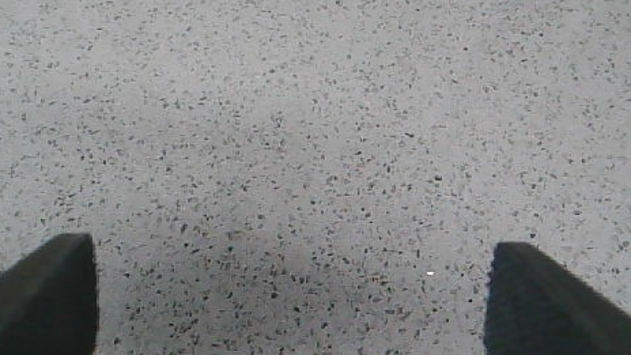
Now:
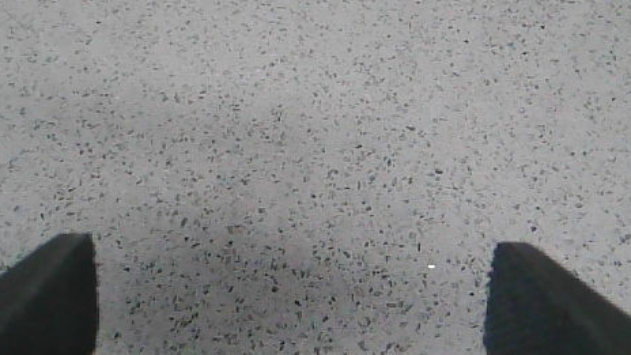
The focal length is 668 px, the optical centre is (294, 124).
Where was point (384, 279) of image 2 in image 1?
[383, 285]
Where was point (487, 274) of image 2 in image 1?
[487, 276]
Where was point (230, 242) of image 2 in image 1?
[230, 248]
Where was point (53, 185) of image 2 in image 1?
[54, 191]
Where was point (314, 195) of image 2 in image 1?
[314, 201]
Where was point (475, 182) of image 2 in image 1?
[474, 189]
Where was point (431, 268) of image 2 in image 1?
[430, 275]
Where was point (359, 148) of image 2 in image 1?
[359, 155]
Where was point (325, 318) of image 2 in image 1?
[324, 325]
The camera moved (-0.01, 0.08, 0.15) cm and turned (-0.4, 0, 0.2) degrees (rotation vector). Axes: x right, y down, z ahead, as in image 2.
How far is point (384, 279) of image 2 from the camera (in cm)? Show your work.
Same point in image 1: (383, 285)
Lens distortion: small
With the camera's turn undone = (383, 285) rotated by (0.4, 0, -0.2) degrees = (383, 280)
Disparity in x = 383 - 384 = -1 px, too small to triangulate
Depth ≈ 27.1 cm
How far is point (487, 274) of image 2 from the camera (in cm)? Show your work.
Same point in image 1: (487, 276)
Lens distortion: small
With the camera's turn undone = (487, 276) rotated by (0.4, 0, -0.2) degrees = (487, 270)
Disparity in y = 270 - 274 = -4 px, too small to triangulate
Depth ≈ 27.3 cm
